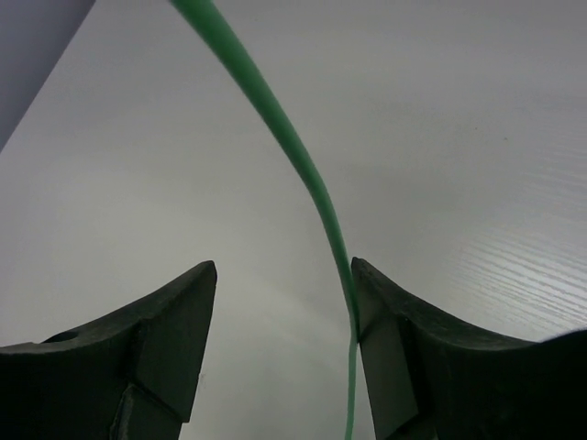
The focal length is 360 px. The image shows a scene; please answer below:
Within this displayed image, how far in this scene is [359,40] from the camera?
30.0 cm

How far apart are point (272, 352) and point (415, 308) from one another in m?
0.171

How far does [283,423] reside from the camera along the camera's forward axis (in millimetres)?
226

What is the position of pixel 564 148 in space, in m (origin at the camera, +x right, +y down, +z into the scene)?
(0.161, -0.044, 0.214)

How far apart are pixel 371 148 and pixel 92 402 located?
23.8 cm

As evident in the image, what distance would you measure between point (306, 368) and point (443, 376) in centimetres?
19.0

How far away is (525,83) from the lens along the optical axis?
23.5cm

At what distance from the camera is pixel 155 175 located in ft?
1.122

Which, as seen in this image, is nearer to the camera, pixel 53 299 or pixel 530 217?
pixel 530 217

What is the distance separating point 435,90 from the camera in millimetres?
259

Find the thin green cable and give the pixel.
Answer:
[307, 179]

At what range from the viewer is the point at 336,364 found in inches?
8.86

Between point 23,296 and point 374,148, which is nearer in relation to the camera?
point 374,148

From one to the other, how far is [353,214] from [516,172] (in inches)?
4.09

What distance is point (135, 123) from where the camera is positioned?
379 mm

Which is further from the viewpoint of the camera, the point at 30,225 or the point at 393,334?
the point at 30,225

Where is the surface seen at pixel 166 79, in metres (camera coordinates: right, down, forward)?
(-0.137, -0.153, 0.383)

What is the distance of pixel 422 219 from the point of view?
0.765ft
